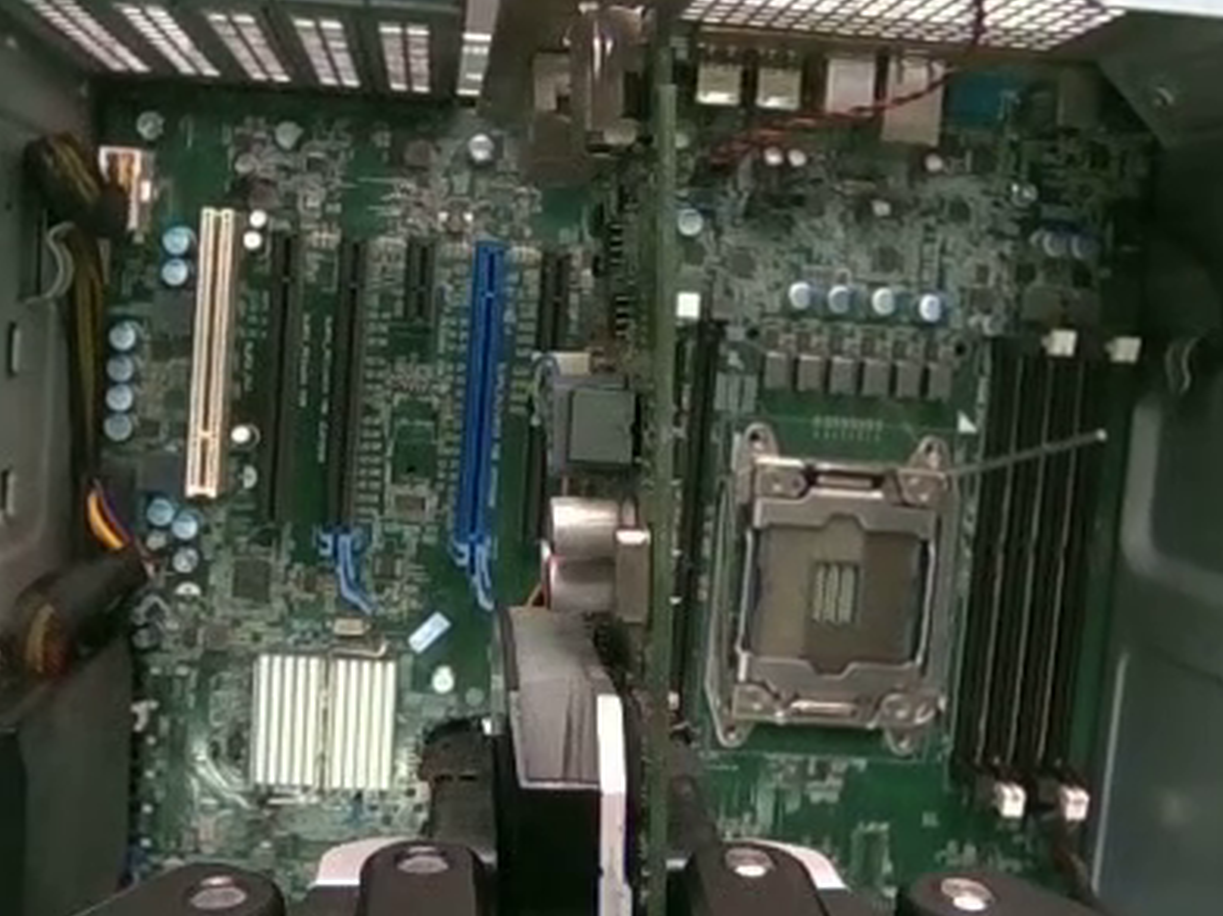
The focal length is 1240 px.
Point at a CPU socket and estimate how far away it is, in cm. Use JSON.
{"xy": [836, 551], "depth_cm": 38.6}
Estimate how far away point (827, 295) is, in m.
0.380
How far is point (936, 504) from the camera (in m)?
0.386
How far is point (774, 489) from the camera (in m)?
0.383
